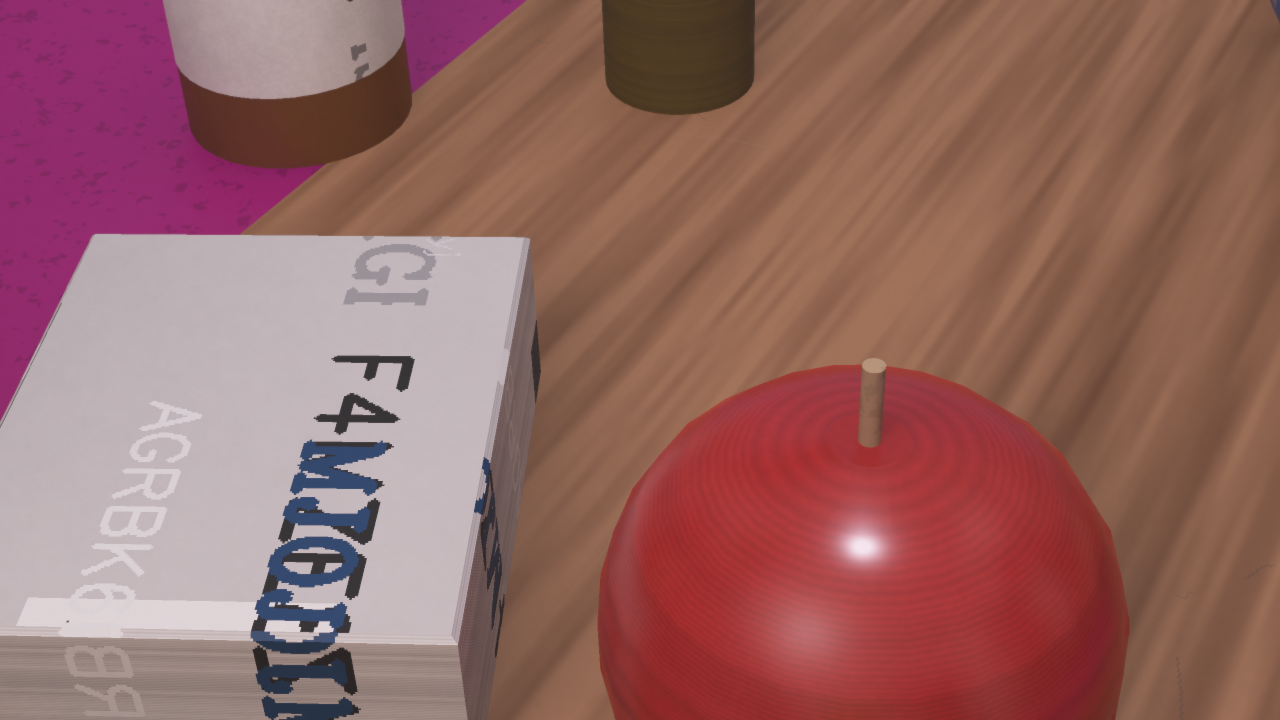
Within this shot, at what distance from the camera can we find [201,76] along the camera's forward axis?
0.343 meters

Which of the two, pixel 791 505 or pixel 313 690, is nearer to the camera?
pixel 791 505

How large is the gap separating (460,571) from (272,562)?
23 mm

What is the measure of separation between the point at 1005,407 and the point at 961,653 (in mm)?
106

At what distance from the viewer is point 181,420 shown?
25.1 centimetres

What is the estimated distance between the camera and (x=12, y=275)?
0.327 m

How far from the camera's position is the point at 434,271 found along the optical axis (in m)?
0.276

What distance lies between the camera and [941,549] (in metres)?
0.192

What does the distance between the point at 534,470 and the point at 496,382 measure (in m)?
0.030

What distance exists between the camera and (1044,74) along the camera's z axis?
0.369 meters

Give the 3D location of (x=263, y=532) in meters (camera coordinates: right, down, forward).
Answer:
(-0.047, 0.021, 0.234)

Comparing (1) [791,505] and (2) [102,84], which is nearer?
(1) [791,505]

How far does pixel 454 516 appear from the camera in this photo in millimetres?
235

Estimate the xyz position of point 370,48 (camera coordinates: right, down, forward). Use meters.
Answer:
(-0.049, -0.057, 0.344)

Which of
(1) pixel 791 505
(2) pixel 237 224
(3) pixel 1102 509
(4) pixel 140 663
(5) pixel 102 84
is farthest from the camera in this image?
(5) pixel 102 84

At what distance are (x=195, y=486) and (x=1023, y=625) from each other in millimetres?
108

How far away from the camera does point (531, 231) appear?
33.2 cm

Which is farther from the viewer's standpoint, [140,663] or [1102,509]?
[1102,509]

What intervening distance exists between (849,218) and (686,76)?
1.84 inches

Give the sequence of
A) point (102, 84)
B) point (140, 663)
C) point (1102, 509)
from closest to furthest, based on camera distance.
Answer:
point (140, 663) → point (1102, 509) → point (102, 84)

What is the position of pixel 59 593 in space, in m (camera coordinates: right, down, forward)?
(-0.070, 0.028, 0.227)

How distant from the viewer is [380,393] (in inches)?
10.02
